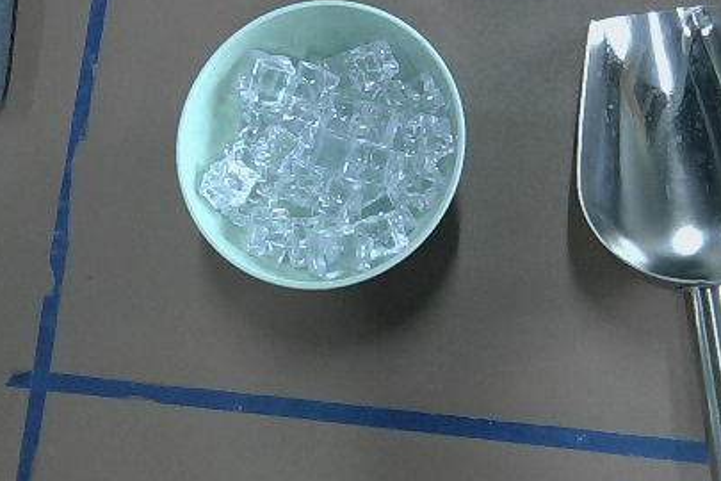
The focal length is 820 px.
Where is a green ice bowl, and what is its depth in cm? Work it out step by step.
Location: (323, 27)
Edges: (177, 145), (463, 145)
Apparent span = 463 − 177 = 286 px
Actual span ≈ 13.5 cm
Depth = focal length × actual span ÷ apparent span = 820 × 13.5 ÷ 286 = 38.7 cm
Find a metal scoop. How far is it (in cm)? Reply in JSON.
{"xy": [695, 179], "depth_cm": 37.7}
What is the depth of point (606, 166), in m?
0.380
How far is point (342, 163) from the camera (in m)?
0.394
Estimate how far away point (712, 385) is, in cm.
33.8
